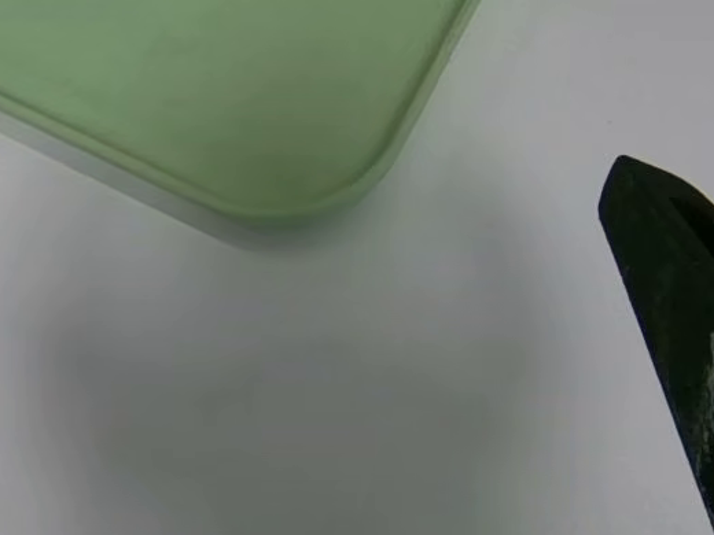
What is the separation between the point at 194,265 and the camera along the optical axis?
22.6 cm

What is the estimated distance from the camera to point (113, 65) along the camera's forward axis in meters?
0.241

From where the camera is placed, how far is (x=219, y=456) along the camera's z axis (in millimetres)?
213

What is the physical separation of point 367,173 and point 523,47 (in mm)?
56

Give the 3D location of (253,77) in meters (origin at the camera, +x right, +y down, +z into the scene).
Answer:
(-0.029, -0.052, 0.239)

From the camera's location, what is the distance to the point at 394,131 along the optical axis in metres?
0.233

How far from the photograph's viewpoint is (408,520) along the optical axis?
0.684ft

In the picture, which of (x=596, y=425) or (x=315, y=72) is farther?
(x=315, y=72)

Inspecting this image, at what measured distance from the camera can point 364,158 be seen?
232 mm

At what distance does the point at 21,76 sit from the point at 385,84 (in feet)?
0.336

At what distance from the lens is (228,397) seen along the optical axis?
0.217 metres

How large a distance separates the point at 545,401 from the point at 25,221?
138mm

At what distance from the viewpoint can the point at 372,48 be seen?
0.791 ft

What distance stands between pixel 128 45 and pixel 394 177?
84mm

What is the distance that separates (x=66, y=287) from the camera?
225mm

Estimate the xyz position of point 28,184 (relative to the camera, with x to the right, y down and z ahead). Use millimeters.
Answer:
(-90, -23, 233)

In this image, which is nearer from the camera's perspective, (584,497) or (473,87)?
(584,497)

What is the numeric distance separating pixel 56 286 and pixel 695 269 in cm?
16.8

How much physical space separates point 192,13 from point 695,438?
18.8 centimetres

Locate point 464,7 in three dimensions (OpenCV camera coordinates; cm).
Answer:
(2.7, -6.9, 24.2)
